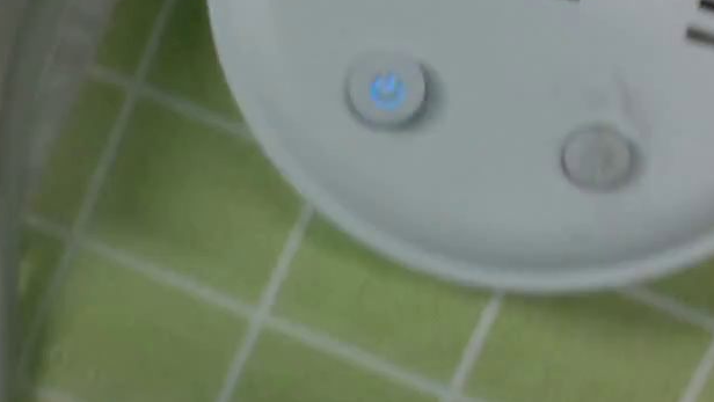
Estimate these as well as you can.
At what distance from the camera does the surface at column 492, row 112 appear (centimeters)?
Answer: The distance between the camera and the surface at column 492, row 112 comes out to 20.5 centimetres.
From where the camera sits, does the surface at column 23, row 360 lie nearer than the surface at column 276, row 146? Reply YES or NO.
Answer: NO.
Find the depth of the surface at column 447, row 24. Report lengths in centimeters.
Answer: The distance from the camera to the surface at column 447, row 24 is 20.5 centimetres.
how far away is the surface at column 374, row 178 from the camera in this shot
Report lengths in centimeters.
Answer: The surface at column 374, row 178 sits 20.8 centimetres from the camera.
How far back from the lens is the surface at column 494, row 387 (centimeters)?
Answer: The z-distance from the camera to the surface at column 494, row 387 is 24.0 centimetres.
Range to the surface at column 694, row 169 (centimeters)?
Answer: The camera is separated from the surface at column 694, row 169 by 20.4 centimetres.
